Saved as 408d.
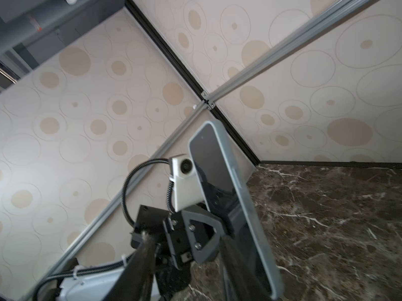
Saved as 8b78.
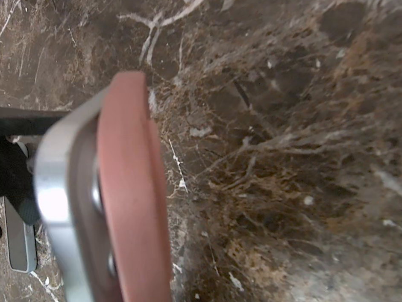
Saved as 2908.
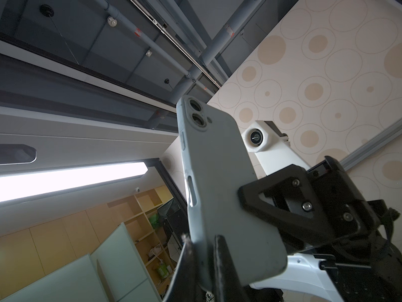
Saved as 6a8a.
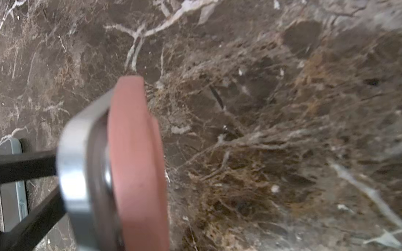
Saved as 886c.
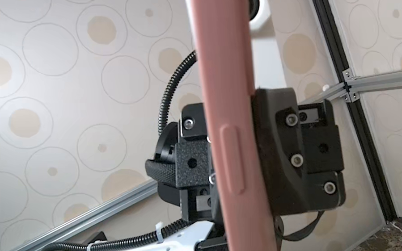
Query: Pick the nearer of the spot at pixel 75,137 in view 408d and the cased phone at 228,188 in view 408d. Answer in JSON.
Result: {"value": "cased phone at 228,188 in view 408d"}
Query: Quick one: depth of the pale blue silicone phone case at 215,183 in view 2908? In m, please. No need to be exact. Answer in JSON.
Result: {"value_m": 0.13}
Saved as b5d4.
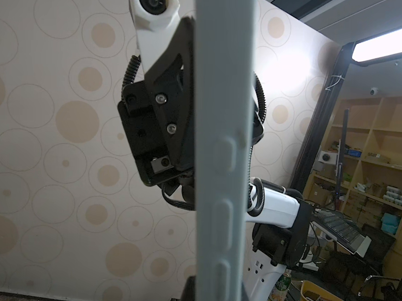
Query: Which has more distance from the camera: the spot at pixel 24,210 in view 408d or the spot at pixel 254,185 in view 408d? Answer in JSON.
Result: {"value": "spot at pixel 254,185 in view 408d"}
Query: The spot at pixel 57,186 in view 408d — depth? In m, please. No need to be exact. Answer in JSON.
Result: {"value_m": 0.57}
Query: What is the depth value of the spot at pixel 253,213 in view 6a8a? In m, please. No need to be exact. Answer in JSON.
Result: {"value_m": 0.14}
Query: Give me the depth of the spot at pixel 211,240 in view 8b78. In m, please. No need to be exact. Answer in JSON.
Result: {"value_m": 0.16}
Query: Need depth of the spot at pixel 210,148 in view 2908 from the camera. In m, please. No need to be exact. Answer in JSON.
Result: {"value_m": 0.14}
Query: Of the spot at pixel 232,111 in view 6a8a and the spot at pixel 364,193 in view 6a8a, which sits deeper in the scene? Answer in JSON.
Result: {"value": "spot at pixel 232,111 in view 6a8a"}
